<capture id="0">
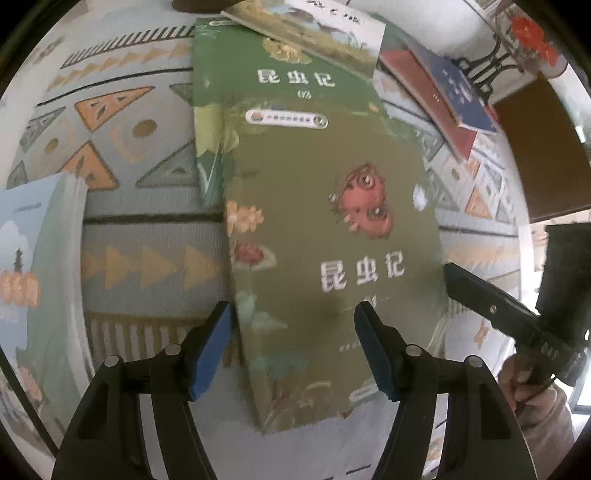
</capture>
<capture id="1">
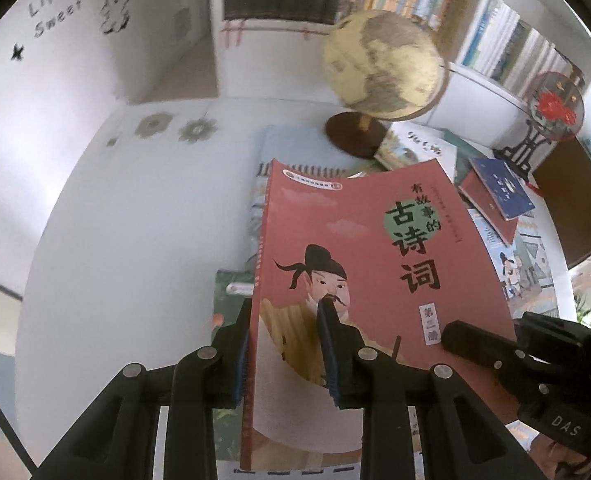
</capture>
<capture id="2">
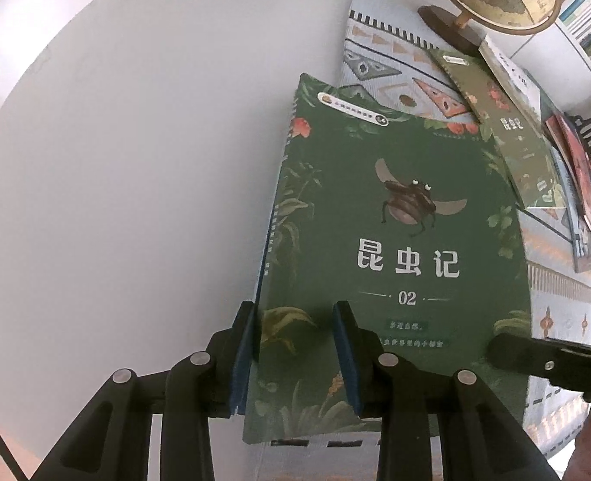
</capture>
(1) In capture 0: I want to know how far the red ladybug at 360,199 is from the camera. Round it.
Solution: 15 centimeters
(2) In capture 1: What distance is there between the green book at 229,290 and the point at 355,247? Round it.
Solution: 16 centimeters
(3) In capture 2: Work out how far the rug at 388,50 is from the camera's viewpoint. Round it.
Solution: 23 centimeters
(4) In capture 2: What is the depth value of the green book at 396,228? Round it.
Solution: 14 centimeters
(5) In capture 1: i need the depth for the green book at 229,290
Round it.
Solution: 27 centimeters
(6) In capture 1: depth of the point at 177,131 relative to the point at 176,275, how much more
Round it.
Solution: 13 centimeters
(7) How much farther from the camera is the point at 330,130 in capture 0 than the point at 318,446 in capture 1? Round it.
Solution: 6 centimeters
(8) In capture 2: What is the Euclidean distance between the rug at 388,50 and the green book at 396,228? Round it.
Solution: 23 centimeters
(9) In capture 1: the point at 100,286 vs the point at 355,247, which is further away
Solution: the point at 100,286
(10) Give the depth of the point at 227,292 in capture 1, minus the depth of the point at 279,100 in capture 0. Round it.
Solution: 13 centimeters
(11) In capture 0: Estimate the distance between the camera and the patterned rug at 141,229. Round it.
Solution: 11 centimeters
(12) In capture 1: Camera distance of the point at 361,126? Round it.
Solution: 43 centimeters
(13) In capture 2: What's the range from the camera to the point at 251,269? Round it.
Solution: 16 centimeters
